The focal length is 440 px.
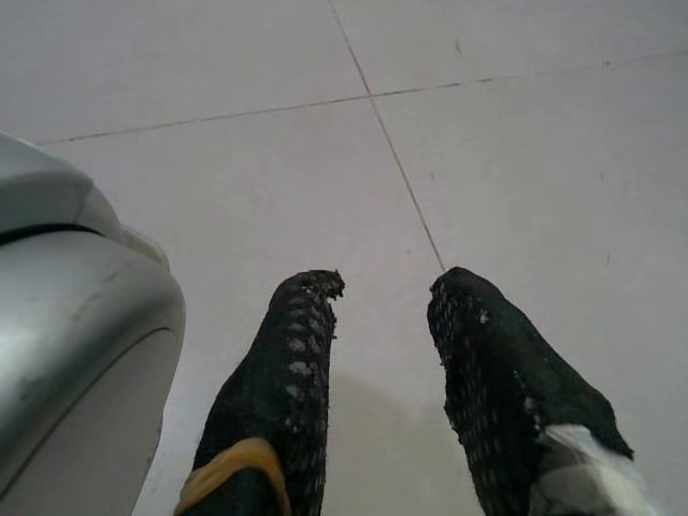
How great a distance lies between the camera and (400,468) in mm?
306

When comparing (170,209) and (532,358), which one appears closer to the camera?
(532,358)

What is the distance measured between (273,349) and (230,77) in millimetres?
437

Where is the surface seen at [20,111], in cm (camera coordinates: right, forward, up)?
(-29.7, 39.6, 13.4)

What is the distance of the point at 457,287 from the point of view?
8.7 cm

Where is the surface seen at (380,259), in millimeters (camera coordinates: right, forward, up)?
(31, 376, -3)

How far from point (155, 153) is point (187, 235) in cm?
9.4

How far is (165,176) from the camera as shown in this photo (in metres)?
0.39

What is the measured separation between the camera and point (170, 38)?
0.46m

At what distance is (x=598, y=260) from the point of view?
15.76 inches

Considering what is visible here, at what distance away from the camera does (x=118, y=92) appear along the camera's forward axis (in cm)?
41.8

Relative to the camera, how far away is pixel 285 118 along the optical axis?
16.95 inches

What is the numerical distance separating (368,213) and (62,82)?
32.2cm

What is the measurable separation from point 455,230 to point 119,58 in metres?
0.38

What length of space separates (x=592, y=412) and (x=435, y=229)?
0.34m

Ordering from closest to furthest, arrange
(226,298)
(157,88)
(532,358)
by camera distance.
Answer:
1. (532,358)
2. (226,298)
3. (157,88)

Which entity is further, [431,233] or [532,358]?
[431,233]

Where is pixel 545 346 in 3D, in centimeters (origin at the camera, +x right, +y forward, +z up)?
(3.2, 6.9, -1.4)

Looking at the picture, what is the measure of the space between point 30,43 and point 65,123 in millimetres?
111

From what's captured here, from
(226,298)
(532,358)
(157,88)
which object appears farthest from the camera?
(157,88)

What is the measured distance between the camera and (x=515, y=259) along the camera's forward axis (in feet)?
1.28

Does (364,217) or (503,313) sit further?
(364,217)

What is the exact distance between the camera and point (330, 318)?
0.08m
